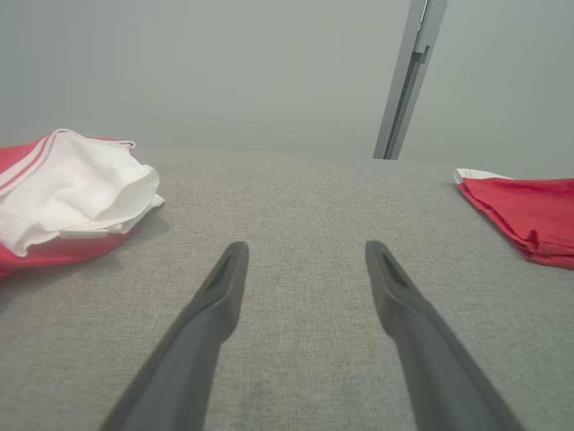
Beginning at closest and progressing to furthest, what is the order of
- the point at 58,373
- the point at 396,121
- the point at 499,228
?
the point at 58,373 < the point at 499,228 < the point at 396,121

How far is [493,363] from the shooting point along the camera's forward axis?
167 mm

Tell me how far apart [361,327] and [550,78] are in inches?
30.85

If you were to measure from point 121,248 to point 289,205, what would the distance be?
142 mm

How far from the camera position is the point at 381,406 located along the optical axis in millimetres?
151

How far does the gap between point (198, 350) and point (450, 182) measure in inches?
14.59

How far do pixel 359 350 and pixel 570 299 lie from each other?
17.8 centimetres

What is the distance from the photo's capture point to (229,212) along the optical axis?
27.2 cm

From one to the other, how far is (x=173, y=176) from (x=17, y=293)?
6.72 inches

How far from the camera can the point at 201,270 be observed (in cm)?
21.4

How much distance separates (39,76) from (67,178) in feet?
1.794

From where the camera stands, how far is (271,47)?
572 millimetres

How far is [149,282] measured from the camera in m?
0.204

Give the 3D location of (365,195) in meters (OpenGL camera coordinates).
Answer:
(0.083, 0.021, -0.312)

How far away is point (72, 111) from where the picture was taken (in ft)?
2.097

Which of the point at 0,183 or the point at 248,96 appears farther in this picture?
the point at 248,96

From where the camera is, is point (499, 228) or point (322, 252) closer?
point (322, 252)

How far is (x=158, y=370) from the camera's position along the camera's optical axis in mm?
62

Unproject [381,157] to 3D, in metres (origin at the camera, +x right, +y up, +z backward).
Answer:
(0.234, 0.144, -0.719)

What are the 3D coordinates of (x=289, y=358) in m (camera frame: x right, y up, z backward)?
(0.001, -0.080, -0.168)

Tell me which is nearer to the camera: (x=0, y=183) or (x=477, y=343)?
(x=477, y=343)

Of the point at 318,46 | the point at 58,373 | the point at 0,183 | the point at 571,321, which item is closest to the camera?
the point at 58,373

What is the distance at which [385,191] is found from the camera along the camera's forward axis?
32.2 centimetres
